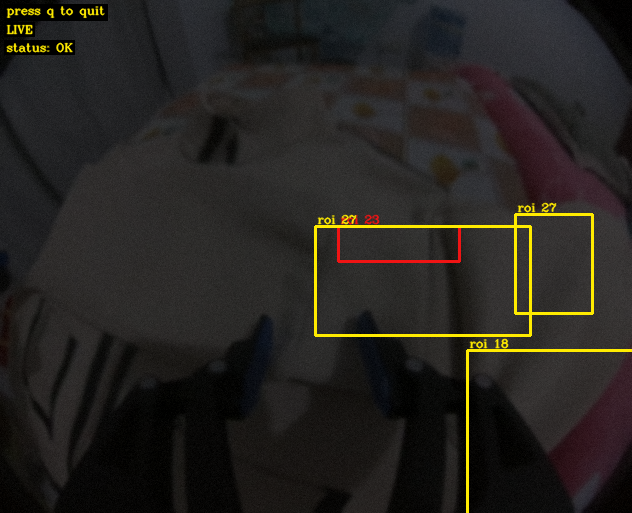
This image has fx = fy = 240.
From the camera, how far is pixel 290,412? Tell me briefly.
The depth at pixel 290,412 is 11.6 centimetres.

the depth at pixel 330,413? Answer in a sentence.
From the viewpoint of this photo, pixel 330,413 is 11.7 centimetres away.

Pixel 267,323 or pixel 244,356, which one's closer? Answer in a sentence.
Weighing pixel 244,356 against pixel 267,323 for camera distance, the nearer is pixel 244,356.

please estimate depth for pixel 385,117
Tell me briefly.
In camera coordinates, pixel 385,117 has a depth of 27.7 centimetres.

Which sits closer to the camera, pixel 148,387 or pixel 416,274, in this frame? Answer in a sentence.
Measured from the camera, the closer of pixel 148,387 and pixel 416,274 is pixel 148,387.

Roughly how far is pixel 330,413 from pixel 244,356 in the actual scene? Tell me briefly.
The straight-line distance between pixel 330,413 and pixel 244,356 is 6.8 centimetres.

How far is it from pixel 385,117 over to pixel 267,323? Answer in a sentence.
Measured in 3D, the distance from pixel 385,117 to pixel 267,323 is 29.7 centimetres.

